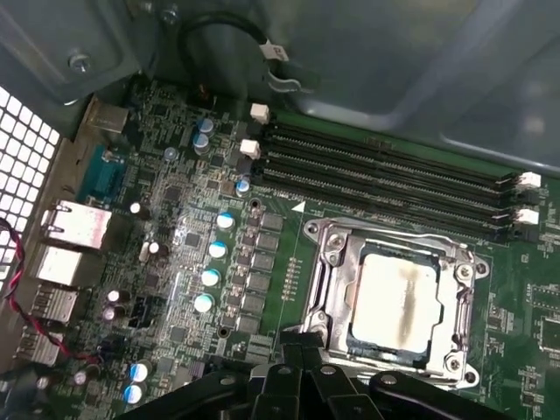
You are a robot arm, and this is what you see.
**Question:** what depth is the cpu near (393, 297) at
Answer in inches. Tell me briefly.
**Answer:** Approximately 6.8 in.

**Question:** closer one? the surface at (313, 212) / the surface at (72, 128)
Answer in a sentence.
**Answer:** The surface at (72, 128) is closer to the camera.

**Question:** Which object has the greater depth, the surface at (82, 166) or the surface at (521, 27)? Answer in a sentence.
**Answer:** The surface at (82, 166) is deeper.

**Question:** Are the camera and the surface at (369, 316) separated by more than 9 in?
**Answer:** no

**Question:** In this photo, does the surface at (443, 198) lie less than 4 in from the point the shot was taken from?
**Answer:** no

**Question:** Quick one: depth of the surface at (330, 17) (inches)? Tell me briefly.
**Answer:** About 5.2 in.

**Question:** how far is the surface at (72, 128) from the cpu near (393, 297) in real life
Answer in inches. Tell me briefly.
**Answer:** 6.7 in or so.

